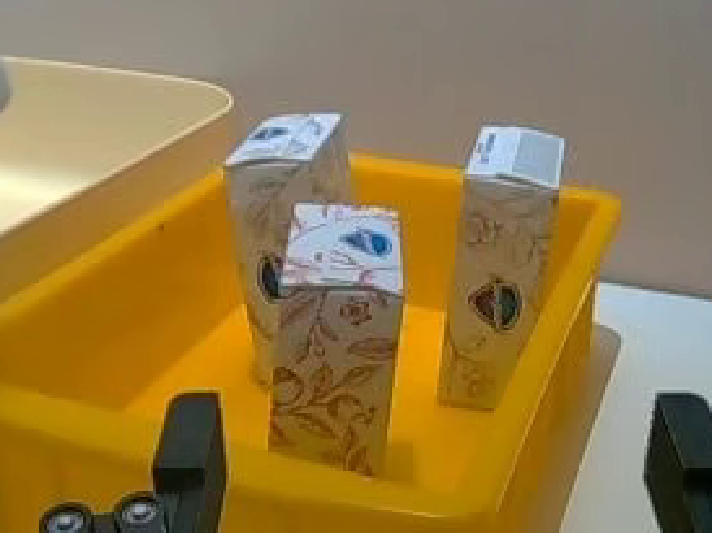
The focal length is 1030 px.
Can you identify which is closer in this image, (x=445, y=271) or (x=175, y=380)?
(x=175, y=380)

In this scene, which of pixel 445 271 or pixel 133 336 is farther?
pixel 445 271

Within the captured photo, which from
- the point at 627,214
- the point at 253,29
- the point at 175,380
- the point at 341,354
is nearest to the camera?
the point at 341,354

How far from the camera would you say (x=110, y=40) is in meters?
0.590

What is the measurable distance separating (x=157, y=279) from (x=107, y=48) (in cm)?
23.1

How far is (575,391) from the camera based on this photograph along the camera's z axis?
1.421 feet

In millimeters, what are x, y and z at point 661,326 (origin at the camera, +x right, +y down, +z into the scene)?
(147, 28, 490)

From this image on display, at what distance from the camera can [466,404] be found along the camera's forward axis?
40.9 centimetres

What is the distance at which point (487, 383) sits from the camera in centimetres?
40.1

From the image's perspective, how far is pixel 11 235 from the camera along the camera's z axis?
1.244 ft

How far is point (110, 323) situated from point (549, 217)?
0.168 meters

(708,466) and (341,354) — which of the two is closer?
(708,466)

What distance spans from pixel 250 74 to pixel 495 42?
141 mm

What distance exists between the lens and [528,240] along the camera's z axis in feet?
1.219

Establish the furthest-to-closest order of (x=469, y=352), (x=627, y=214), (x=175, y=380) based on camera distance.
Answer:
(x=627, y=214) → (x=175, y=380) → (x=469, y=352)

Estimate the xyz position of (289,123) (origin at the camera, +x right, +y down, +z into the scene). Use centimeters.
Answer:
(-2.7, -5.8, 41.4)

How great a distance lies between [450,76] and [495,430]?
0.924 ft

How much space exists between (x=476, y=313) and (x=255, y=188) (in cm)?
9.6

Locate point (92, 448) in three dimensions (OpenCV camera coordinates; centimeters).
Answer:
(-6.9, 4.7, 27.0)

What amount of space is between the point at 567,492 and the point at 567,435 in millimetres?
37

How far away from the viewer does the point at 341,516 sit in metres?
0.248

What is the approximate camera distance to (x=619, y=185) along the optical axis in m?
0.510

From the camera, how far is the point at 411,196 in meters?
0.470
